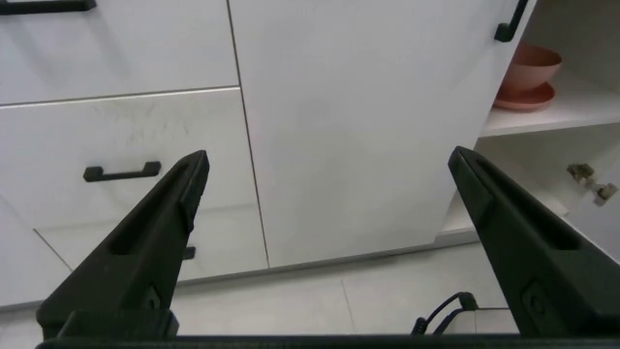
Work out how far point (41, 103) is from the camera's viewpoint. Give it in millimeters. 393 mm
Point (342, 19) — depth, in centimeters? 37.7 cm
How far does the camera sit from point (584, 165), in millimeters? 728 mm
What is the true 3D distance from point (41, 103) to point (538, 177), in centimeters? 105.5 cm
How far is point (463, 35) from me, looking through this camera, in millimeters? 411 mm
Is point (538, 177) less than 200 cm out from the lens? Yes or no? yes
